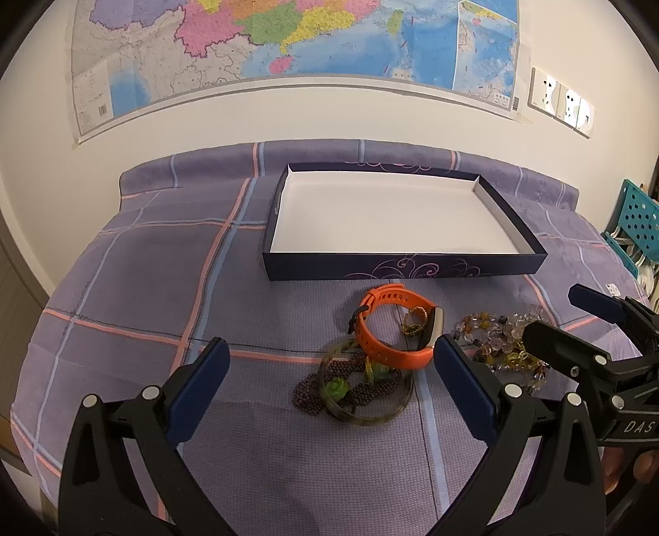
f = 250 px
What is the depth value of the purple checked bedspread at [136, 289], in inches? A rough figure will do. Its depth is about 8in.
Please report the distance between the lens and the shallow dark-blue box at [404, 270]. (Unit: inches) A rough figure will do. Its depth is about 8in.
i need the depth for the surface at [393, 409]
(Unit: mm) It's roughly 139mm from the lens.
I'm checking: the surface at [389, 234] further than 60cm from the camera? No
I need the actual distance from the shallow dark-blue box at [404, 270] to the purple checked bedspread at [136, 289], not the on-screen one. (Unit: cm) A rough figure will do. Straight line: 26cm.
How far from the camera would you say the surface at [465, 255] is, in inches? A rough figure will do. It's roughly 8in from the lens.
